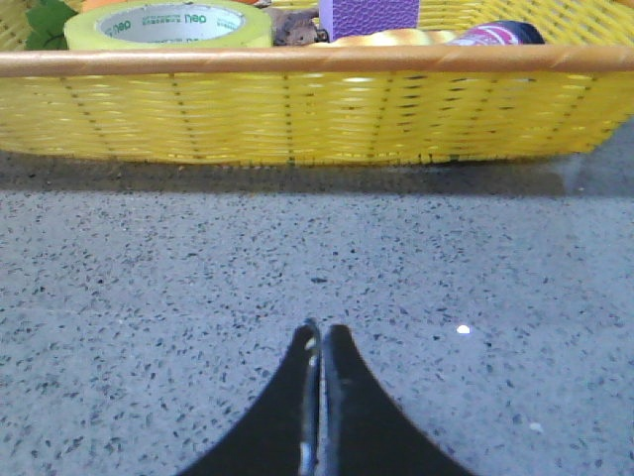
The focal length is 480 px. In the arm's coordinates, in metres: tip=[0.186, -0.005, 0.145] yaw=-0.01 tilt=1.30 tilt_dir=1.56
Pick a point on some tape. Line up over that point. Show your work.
Tape: pixel (169, 24)
Going straight down, the gripper lands at: (326, 444)
Error right in the picture ≈ -0.090 m
Error up in the picture ≈ 0.250 m
Picture right, in the arm's axes = (cos(yaw), sin(yaw)) = (cos(-0.01), sin(-0.01)) = (1.000, -0.010)
Picture up, in the arm's axes = (-sin(yaw), cos(yaw)) = (0.010, 1.000)
Move = error right × picture right + error up × picture up = -0.090 × (1.000, -0.010) + 0.250 × (0.010, 1.000) = (-0.087, 0.251) m
Goal = tip + move = (0.186, -0.005) + (-0.087, 0.251) = (0.099, 0.246) m
Length of the move = √((-0.087)² + 0.251²) = 0.266 m
Already lined up (within 0.02 m)? 0.266 ≥ 0.02, so no
